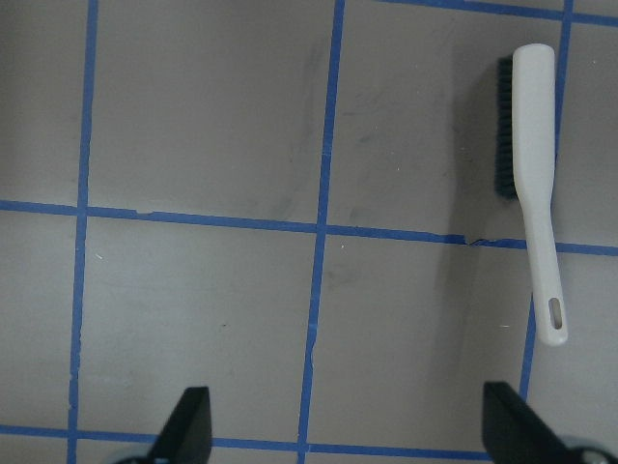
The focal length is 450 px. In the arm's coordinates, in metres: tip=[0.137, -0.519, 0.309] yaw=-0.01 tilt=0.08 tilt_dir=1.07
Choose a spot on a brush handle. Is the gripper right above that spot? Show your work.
Brush handle: at (533, 60)
Where the gripper would land: (312, 280)
Error right in the picture ≈ 0.203 m
Error up in the picture ≈ 0.208 m
Picture right, in the arm's axes = (cos(yaw), sin(yaw)) = (cos(-0.01), sin(-0.01)) = (1.000, -0.010)
Picture up, in the arm's axes = (-sin(yaw), cos(yaw)) = (0.010, 1.000)
Move = error right × picture right + error up × picture up = 0.203 × (1.000, -0.010) + 0.208 × (0.010, 1.000) = (0.205, 0.206) m
Target = tip + move = (0.137, -0.519) + (0.205, 0.206) = (0.342, -0.313) m
Length of the move = √(0.205² + 0.206²) = 0.291 m
Lined up (within 0.02 m)? 0.291 ≥ 0.02, so no
